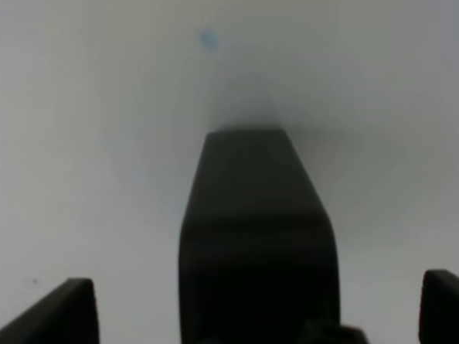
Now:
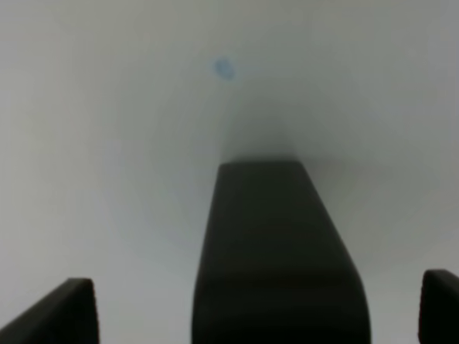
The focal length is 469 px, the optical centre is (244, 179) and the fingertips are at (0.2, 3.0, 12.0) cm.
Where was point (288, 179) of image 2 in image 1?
[272, 146]
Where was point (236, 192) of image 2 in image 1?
[220, 158]
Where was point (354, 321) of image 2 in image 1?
[322, 256]
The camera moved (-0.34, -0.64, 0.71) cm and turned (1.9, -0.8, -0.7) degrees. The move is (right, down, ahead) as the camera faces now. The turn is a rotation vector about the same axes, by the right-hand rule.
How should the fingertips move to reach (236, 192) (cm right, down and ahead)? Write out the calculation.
Match in image 1: (220, 158)
Lens distortion: small
Without the rotation = (220, 158) rotated by (-1.9, 0.8, 0.7) degrees = (227, 173)
Parallax in y = 173 - 192 = -19 px
Pixels from centre = 173 - 179 = -6 px
Depth = (focal length * move down - pixels from centre * move ahead) / parallax = (469 * (-0.64) - (-6) * 0.71) / (-19) = (-300.16 - (-4.26)) / (-19) = -295.9 / (-19) = 15.6 cm
Right of the camera = (x - centre x) * depth / focal length = (236 - 244) * 15.6 / 469 = -0.3 cm
Down from the camera = (y - centre y) * depth / focal length = (192 - 179) * 15.6 / 469 = 0.4 cm
From the fingertips = (right, down, depth) - fingertips = (-0.3, 0.4, 15.6) - (0.2, 3.0, 12.0) = (-0.5, -2.6, 3.6) cm
Between the fingers? no
